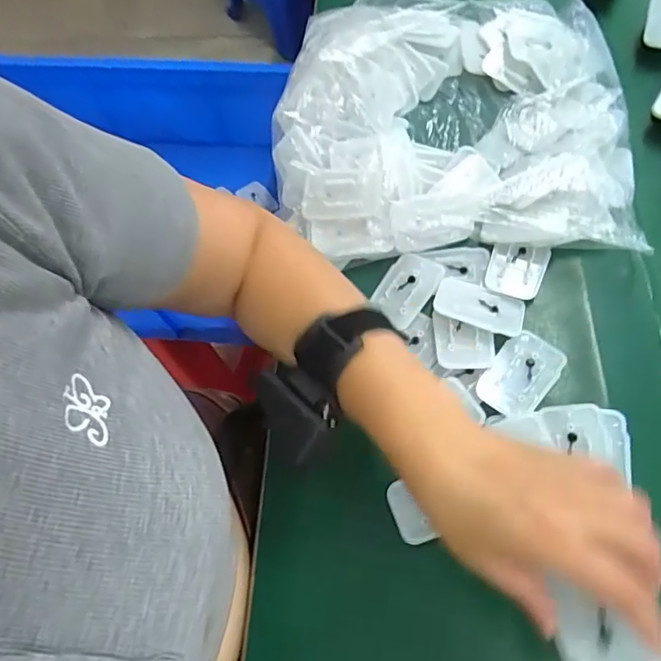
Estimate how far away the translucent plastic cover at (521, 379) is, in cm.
37.6
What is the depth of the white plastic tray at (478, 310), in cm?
40.6
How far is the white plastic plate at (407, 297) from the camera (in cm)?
42.3
